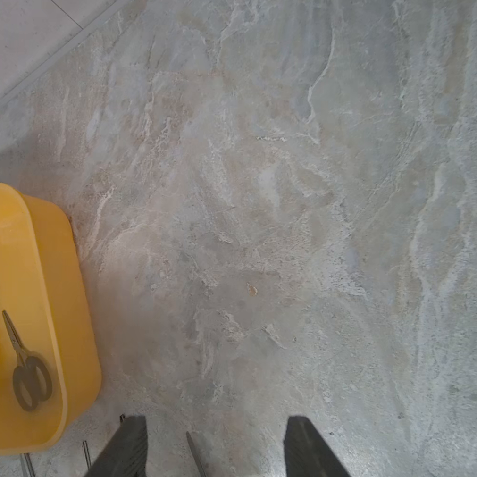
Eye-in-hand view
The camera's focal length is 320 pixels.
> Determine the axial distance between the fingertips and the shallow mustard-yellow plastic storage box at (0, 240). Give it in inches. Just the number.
11.8
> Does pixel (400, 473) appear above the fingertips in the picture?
no
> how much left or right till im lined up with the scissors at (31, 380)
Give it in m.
left: 0.223
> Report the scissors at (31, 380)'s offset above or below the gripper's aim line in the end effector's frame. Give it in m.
down: 0.216
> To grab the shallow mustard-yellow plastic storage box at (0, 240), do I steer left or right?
left
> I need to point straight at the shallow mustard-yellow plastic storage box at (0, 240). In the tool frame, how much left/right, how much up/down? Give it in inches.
left: 10.8 and down: 3.3
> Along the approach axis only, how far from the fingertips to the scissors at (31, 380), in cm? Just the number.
21.4
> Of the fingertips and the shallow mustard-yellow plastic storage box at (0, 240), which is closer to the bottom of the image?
the fingertips
